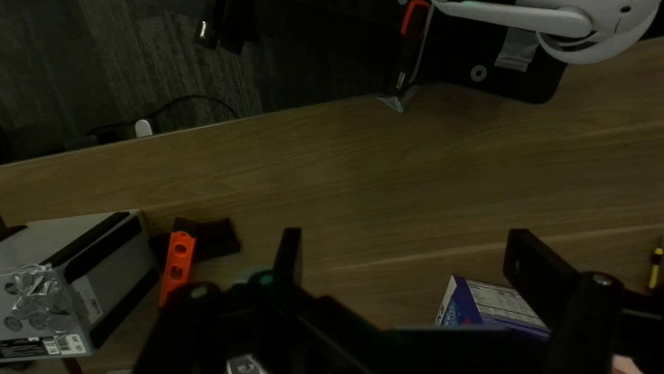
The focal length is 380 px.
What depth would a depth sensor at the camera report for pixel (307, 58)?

Approx. 127.8cm.

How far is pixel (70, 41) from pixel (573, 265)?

Approx. 164.0cm.

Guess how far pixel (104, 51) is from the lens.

Approx. 134.3cm.

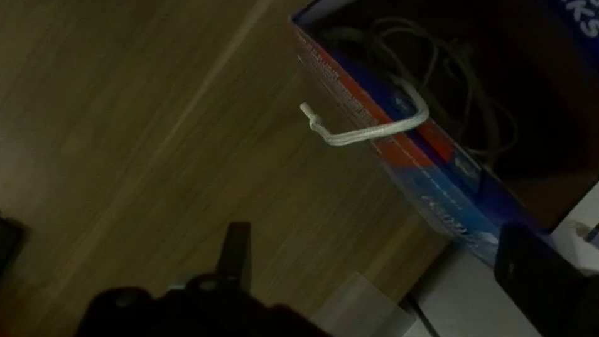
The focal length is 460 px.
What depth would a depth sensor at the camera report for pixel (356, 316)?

Approx. 52.0cm.

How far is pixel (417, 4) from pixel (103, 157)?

Approx. 36.1cm.

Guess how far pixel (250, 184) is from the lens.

Approx. 49.4cm.

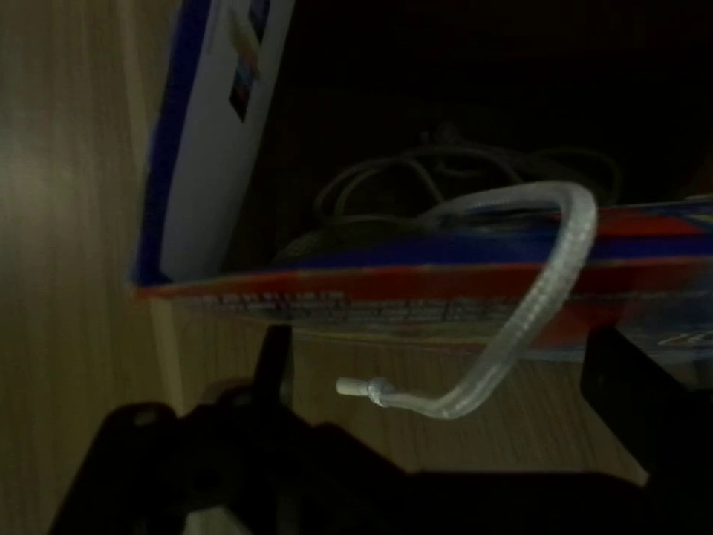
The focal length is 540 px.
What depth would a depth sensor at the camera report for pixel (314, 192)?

Approx. 33.7cm.

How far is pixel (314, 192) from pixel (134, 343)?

Approx. 14.0cm.

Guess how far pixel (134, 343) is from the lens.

Approx. 31.4cm.

